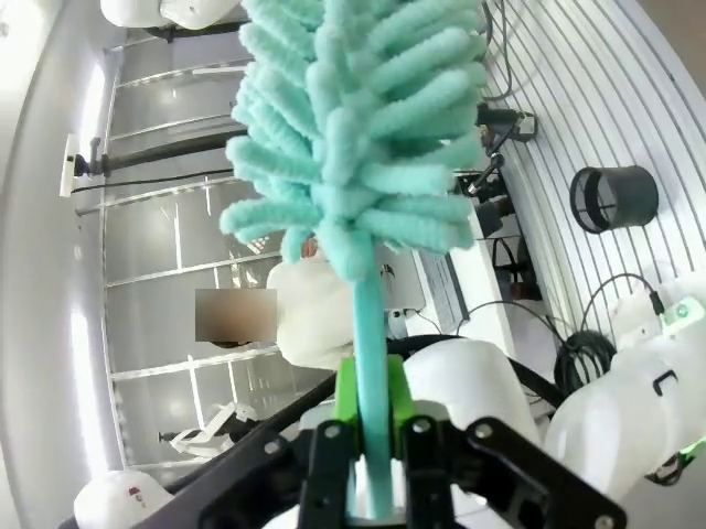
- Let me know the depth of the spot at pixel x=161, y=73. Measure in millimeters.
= 2928
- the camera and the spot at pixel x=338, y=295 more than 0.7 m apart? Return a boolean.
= true
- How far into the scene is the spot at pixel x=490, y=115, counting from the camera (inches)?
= 19.8
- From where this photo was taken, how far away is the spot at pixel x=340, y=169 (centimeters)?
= 10.9
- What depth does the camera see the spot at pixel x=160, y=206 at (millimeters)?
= 2488
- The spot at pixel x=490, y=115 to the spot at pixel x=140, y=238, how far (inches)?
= 98.0
